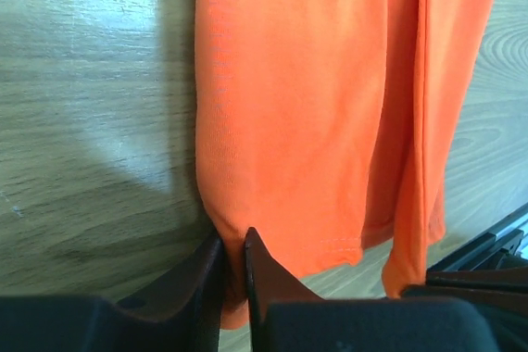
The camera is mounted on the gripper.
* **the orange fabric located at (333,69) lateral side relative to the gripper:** right
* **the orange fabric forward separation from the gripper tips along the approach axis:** 6 centimetres
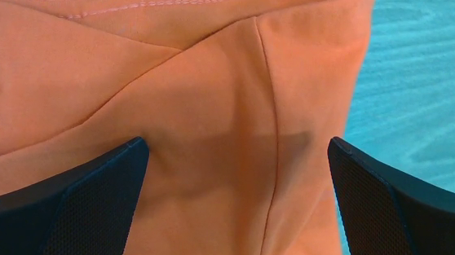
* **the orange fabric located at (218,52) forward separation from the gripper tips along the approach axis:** 4 centimetres
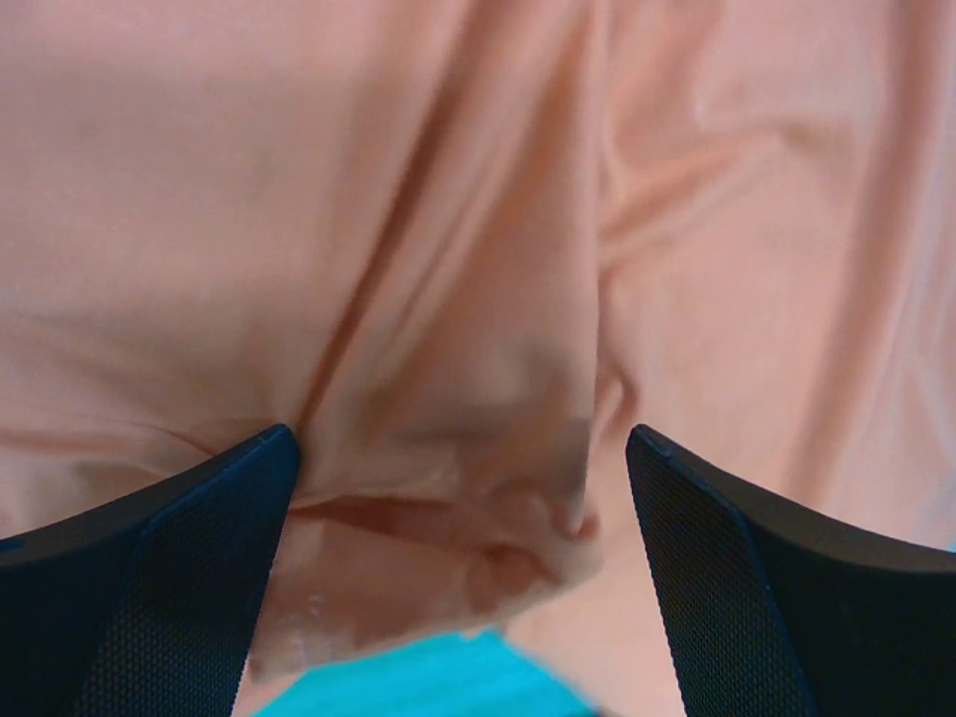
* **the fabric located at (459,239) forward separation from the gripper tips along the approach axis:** 4 centimetres
